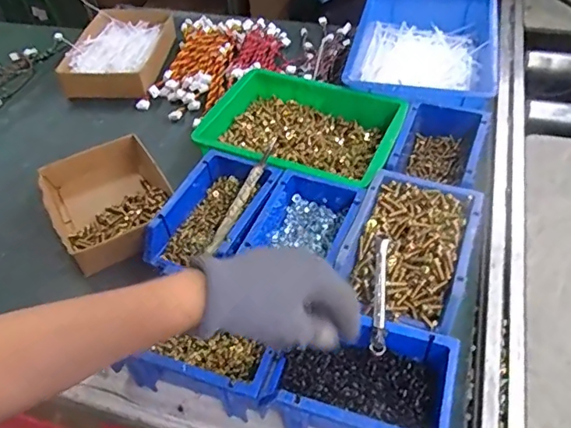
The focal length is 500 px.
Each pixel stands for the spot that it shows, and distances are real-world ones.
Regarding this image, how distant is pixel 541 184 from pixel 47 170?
655mm

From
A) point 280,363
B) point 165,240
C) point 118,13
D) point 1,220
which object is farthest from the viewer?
point 118,13

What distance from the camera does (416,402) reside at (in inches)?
16.70

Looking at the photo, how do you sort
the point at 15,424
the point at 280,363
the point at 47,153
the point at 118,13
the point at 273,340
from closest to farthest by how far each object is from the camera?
the point at 273,340 < the point at 280,363 < the point at 47,153 < the point at 15,424 < the point at 118,13

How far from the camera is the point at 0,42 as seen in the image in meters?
1.12

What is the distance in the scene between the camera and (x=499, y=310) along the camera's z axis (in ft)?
1.79

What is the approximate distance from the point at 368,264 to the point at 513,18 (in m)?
0.72

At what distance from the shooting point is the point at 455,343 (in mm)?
430

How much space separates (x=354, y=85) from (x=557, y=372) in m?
0.43

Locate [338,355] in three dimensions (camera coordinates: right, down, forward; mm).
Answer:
(50, 134, 470)

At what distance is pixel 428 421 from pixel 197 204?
35.1 cm

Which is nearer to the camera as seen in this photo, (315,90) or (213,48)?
(315,90)

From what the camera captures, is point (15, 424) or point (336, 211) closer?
point (336, 211)

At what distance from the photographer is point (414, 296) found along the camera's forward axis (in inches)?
18.89

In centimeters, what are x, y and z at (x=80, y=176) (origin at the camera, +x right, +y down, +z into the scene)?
(-27.8, -5.1, 68.3)

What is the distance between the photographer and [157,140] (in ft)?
2.49

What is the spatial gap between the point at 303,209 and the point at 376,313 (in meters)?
0.18

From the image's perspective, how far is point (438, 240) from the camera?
0.51 m

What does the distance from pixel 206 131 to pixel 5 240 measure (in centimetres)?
29.5

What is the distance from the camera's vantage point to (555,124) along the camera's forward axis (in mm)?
782

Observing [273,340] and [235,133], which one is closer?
[273,340]

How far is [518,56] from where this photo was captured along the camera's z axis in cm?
88.2

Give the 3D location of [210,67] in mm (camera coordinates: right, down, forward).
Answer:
(-126, -247, 843)
